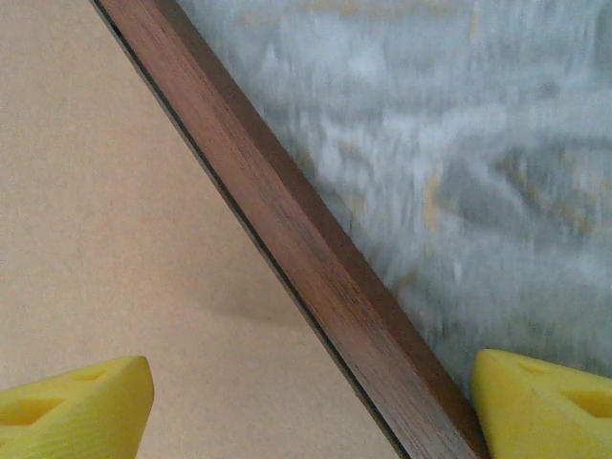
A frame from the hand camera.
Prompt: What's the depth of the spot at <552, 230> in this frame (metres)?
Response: about 0.084 metres

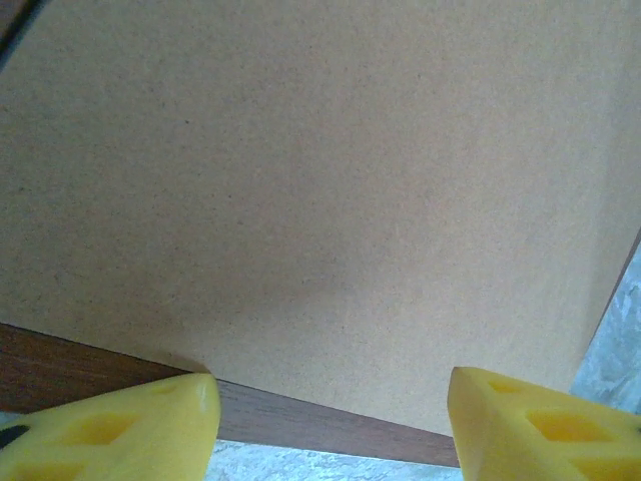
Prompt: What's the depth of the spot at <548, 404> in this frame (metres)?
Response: about 0.070 metres

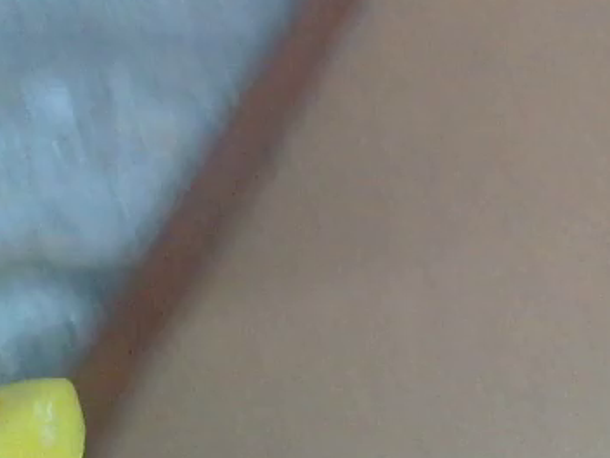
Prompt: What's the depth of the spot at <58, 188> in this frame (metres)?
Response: about 0.171 metres

